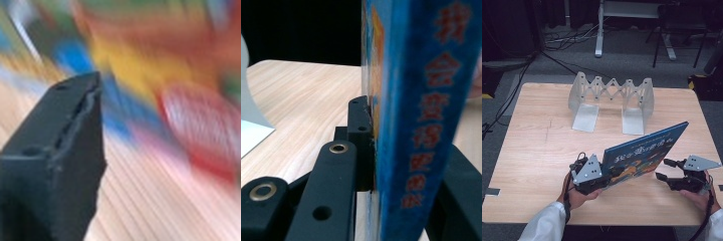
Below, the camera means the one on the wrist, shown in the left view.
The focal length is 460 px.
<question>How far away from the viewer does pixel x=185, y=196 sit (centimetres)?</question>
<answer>16.2 cm</answer>
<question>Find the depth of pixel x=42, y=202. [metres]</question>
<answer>0.070 m</answer>
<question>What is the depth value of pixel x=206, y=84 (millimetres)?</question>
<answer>122 mm</answer>
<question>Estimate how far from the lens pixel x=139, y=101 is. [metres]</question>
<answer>0.152 m</answer>
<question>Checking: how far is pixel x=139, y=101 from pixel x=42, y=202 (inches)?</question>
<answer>3.4 in</answer>
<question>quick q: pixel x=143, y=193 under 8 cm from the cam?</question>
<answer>No</answer>
